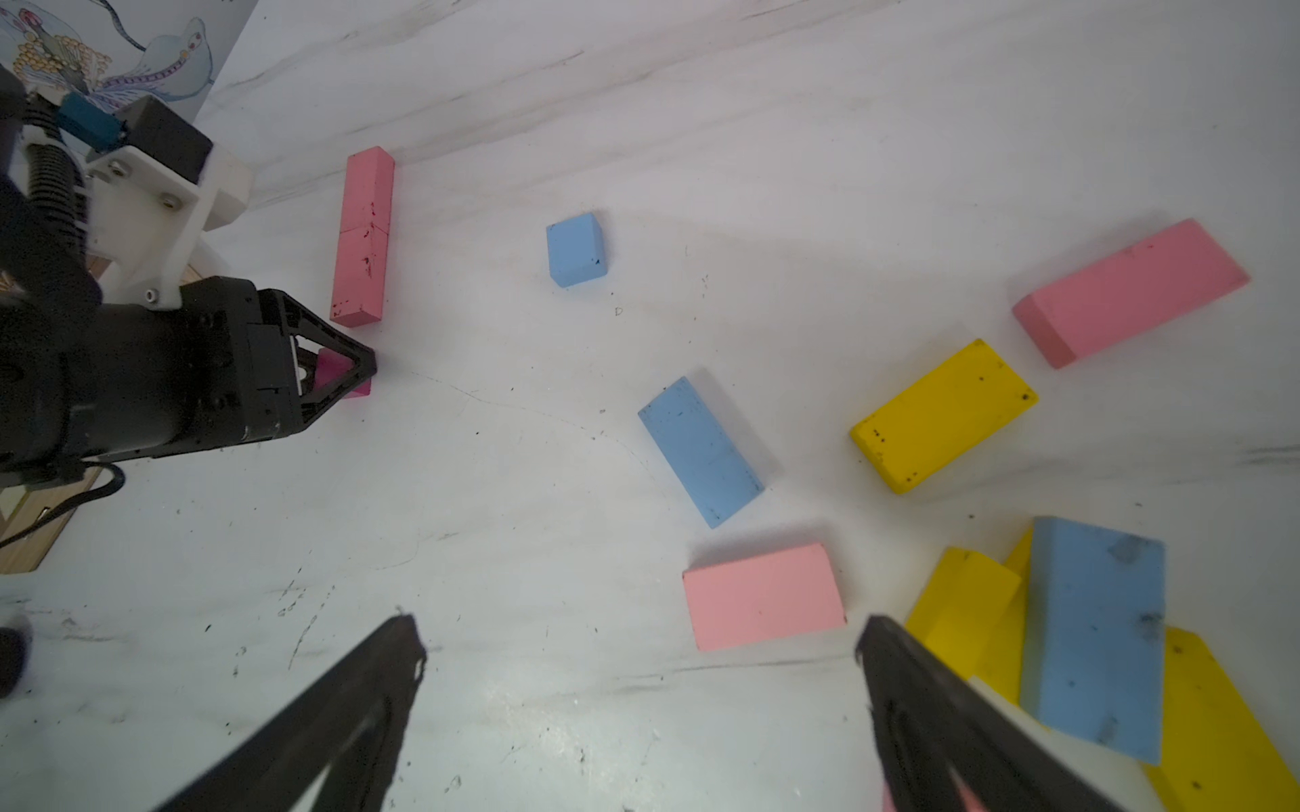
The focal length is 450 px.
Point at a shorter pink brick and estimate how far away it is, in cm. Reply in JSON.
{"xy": [762, 597], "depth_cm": 18.5}
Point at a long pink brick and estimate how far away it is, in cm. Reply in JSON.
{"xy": [1128, 291], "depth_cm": 17.3}
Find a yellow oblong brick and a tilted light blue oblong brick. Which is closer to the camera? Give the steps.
Yellow oblong brick: at (942, 415), depth ≈ 18.1 cm
Tilted light blue oblong brick: at (1094, 633), depth ≈ 14.1 cm
Comparison: 14.1 < 18.1
Closer: tilted light blue oblong brick
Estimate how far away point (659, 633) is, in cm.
20.7
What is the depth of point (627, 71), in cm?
29.0
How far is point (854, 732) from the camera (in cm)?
17.8
